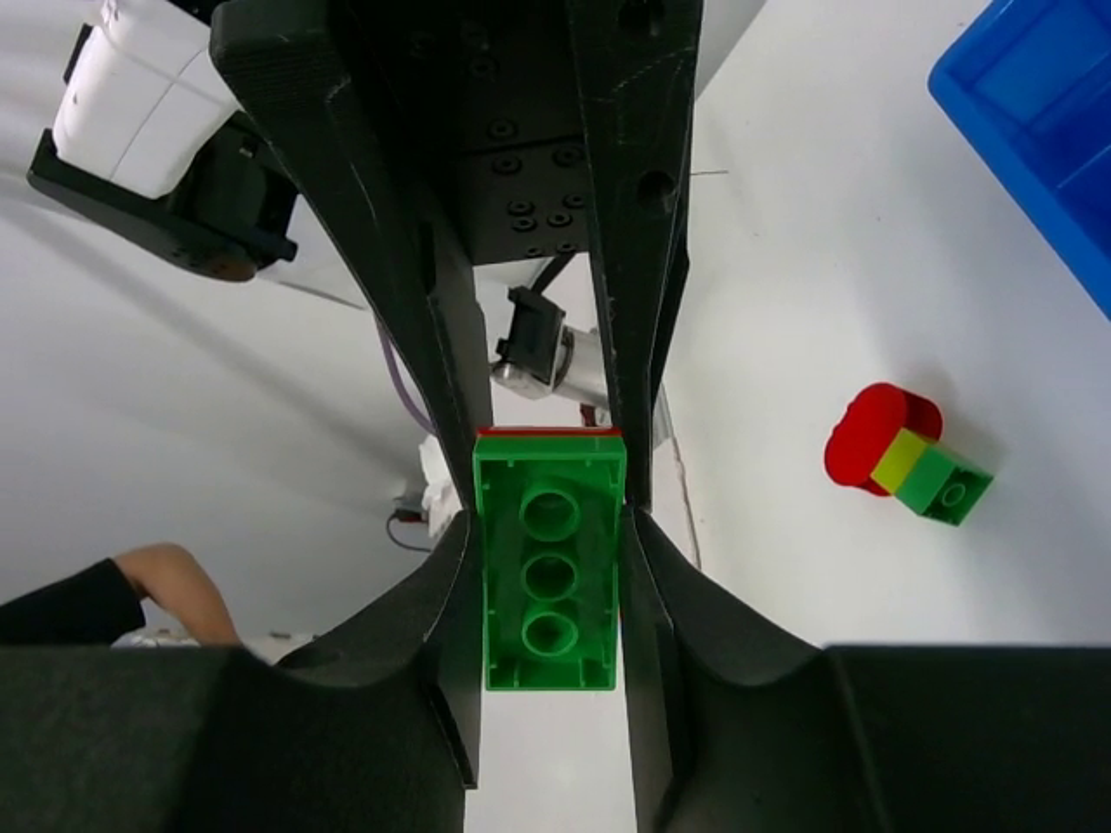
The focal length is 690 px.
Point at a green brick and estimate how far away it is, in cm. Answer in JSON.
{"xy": [549, 490], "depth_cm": 14.0}
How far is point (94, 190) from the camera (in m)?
0.354
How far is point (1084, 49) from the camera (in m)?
0.318
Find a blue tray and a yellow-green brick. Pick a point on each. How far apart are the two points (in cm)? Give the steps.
Blue tray: at (1025, 82), depth ≈ 32.8 cm
Yellow-green brick: at (908, 446), depth ≈ 35.1 cm
Difference across the image ≈ 18.4 cm
Depth difference = 35.1 - 32.8 = 2.3 cm
Total distance = √(difference across the image² + depth difference²) = √(18.4² + 2.3²) = 18.5 cm
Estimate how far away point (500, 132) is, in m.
0.152
